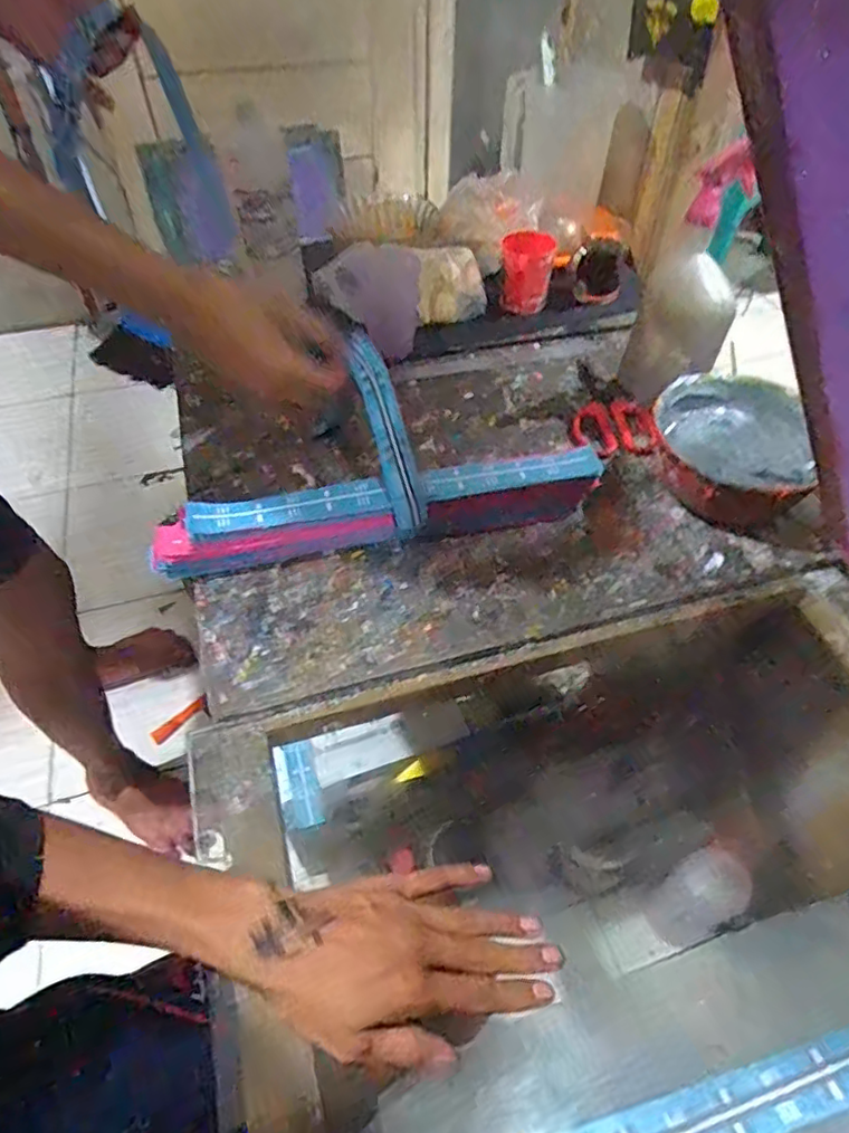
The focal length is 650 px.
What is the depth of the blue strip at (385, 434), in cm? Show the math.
Opposite edges: (357, 330), (416, 533)
True size ≈ 19.3 cm
Size in pixels = √((416 − 357)² + (533 − 330)²) = 211 px
Distance = focal length × true size ÷ size in pixels = 650 × 19.3 ÷ 211 = 59.5 cm
